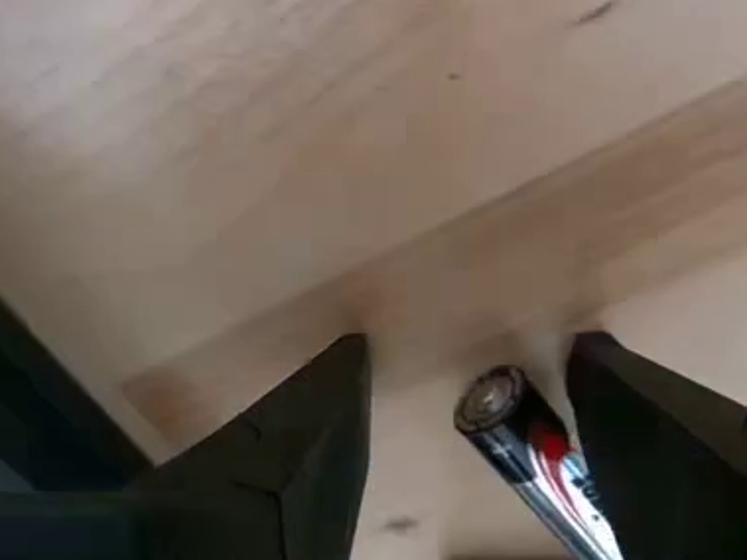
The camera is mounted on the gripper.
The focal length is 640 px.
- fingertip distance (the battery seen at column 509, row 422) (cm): 1.8
